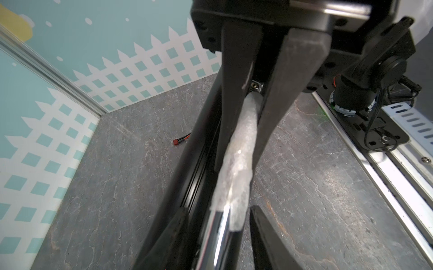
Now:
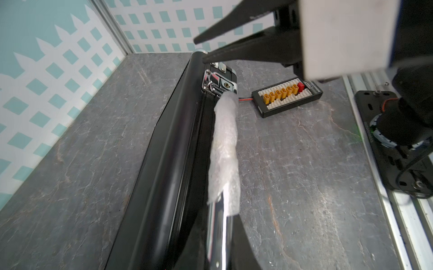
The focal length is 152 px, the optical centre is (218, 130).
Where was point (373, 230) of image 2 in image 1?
[364, 195]
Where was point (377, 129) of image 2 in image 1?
[336, 104]
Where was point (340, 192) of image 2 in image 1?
[326, 171]
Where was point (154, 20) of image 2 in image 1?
[118, 78]
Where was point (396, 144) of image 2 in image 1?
[355, 111]
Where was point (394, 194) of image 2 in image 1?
[370, 154]
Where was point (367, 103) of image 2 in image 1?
[322, 84]
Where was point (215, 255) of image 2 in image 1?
moved
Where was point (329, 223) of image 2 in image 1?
[327, 205]
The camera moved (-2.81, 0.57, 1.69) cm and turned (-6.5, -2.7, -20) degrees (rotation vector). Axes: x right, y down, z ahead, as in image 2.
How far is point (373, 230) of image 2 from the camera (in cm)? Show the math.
In image 1: (364, 195)
Lens distortion: small, but non-square pixels can throw off triangulation
Estimated depth ≈ 21.4 cm
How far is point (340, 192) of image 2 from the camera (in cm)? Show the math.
In image 1: (326, 171)
Lens distortion: small, but non-square pixels can throw off triangulation
Estimated depth ≈ 24.4 cm
